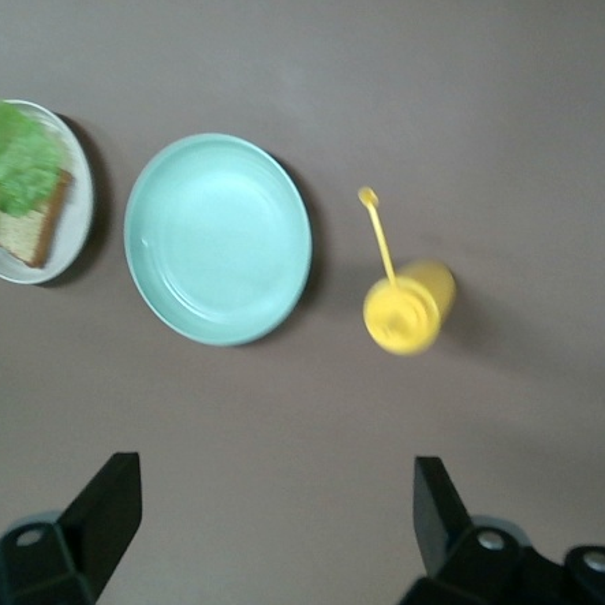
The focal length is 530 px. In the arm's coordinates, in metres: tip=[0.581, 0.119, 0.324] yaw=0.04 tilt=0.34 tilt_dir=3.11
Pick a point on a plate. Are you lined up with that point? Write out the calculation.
Plate: pixel (217, 223)
Where the gripper would land: (391, 349)
Error right in the picture: about -0.199 m
Error up in the picture: about 0.085 m
Picture right, in the arm's axes = (cos(yaw), sin(yaw)) = (cos(0.04), sin(0.04)) = (0.999, 0.040)
Picture up, in the arm's axes = (-sin(yaw), cos(yaw)) = (-0.040, 0.999)
Move = error right * picture right + error up * picture up = -0.199 * (0.999, 0.040) + 0.085 * (-0.040, 0.999) = (-0.202, 0.077) m
Target = tip + move = (0.581, 0.119) + (-0.202, 0.077) = (0.379, 0.196) m
Distance to move = sqrt((-0.202)^2 + 0.077^2) = 0.216 m
Lined up (within 0.02 m)? 0.216 >= 0.02, so no
